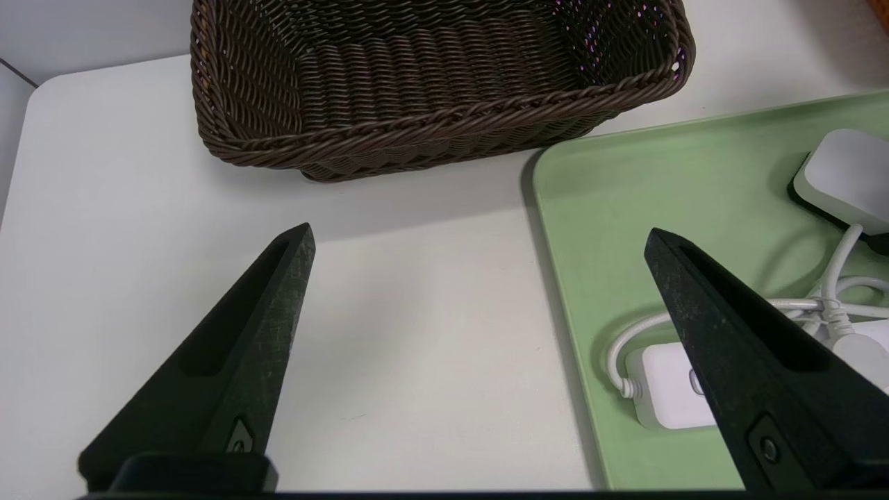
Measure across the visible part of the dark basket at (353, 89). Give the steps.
Physical size ~ 28.4 cm
Edges: (193, 90), (677, 90)
Size in the image = 677 - 193 = 484 px
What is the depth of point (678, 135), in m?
0.349
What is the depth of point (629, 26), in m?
0.301
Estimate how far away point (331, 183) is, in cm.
35.3
